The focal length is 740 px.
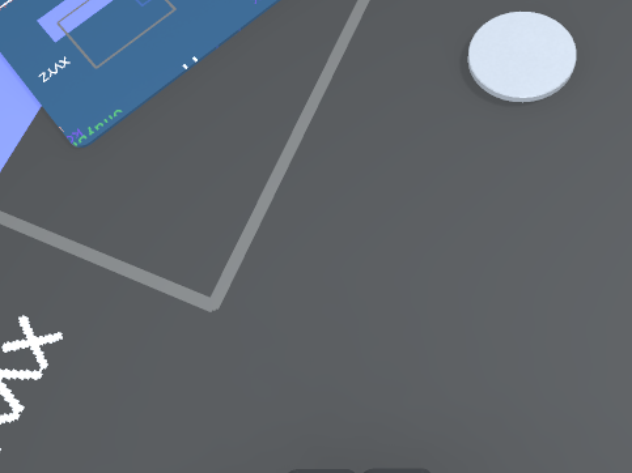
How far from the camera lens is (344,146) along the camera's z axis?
148 mm

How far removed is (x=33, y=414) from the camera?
136 millimetres

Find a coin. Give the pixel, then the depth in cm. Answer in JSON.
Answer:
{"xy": [522, 56], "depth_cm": 14.8}

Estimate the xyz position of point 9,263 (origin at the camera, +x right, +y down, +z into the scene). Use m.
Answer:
(-0.063, 0.006, 0.149)

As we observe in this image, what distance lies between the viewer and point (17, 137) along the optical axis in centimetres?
16.0

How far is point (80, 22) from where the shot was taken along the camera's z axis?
169 mm

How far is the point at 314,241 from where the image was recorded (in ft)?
0.464

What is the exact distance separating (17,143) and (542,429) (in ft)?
0.398

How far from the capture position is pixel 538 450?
4.83 inches

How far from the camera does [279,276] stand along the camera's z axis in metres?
0.140

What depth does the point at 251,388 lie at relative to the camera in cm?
13.3

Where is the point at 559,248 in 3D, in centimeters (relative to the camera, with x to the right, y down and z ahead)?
(4.4, 0.2, 13.5)

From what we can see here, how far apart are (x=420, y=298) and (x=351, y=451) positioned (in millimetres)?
30
